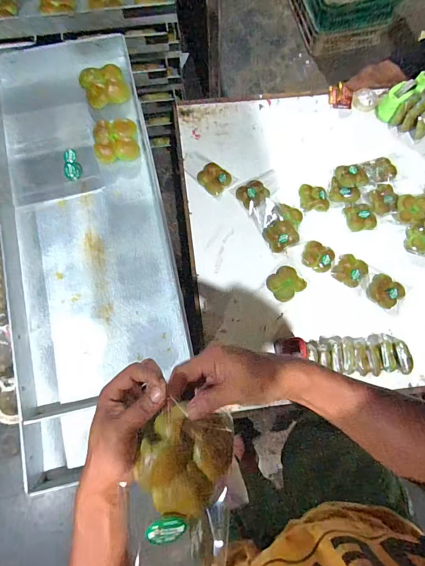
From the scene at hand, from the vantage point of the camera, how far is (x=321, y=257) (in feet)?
3.869

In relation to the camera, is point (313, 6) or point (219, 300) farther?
point (313, 6)

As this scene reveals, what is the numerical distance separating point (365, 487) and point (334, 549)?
290 millimetres

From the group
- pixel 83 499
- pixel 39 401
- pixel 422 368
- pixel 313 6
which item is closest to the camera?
pixel 83 499

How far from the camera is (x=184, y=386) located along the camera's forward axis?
1.122 ft

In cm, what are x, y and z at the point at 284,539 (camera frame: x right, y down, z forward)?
(7.5, 26.7, 34.5)

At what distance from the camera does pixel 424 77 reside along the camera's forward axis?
4.444ft

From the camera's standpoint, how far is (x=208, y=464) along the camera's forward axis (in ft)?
1.128

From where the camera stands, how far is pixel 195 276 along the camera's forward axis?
1198mm

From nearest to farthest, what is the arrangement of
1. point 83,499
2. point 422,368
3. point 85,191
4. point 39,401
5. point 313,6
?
1. point 83,499
2. point 39,401
3. point 85,191
4. point 422,368
5. point 313,6

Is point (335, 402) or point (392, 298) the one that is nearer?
point (335, 402)

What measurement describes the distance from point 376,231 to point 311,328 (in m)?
0.452

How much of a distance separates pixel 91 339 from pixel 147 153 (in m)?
0.462

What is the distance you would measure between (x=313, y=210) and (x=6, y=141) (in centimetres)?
99.6

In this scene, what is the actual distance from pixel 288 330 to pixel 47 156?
0.890 metres

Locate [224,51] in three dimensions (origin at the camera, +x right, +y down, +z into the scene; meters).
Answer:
(0.074, -1.370, 1.973)

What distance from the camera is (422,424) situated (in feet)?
1.109

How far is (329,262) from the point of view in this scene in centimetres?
118.2

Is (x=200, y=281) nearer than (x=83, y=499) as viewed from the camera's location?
No

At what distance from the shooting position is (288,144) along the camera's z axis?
1432mm

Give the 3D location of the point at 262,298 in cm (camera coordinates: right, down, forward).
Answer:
(17.8, 5.6, 118.2)

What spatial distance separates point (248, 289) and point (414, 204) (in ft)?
2.296

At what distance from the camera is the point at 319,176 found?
1395 mm
